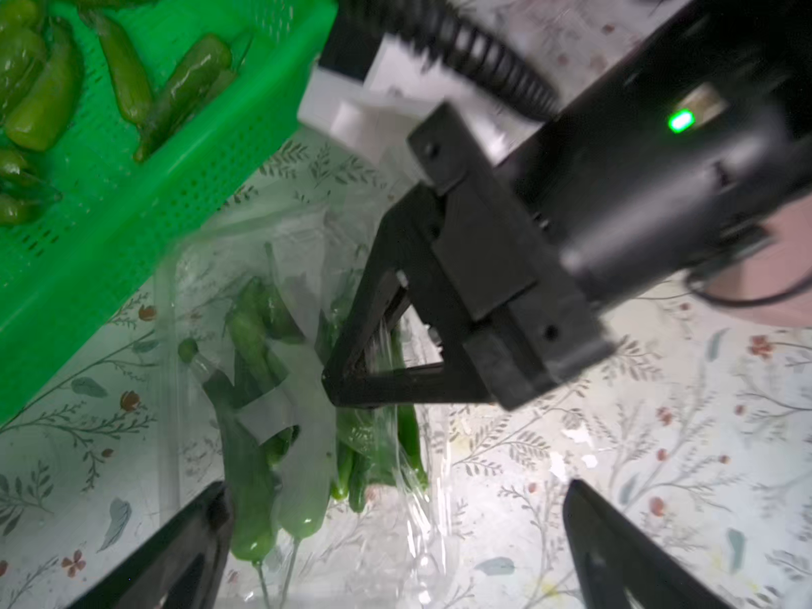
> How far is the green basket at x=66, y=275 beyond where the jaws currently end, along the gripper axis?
About 6.4 centimeters.
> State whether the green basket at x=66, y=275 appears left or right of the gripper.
Confirmed: left.
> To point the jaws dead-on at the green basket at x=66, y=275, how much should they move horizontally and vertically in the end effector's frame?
Shift 13.1 centimeters left and 3.6 centimeters up.
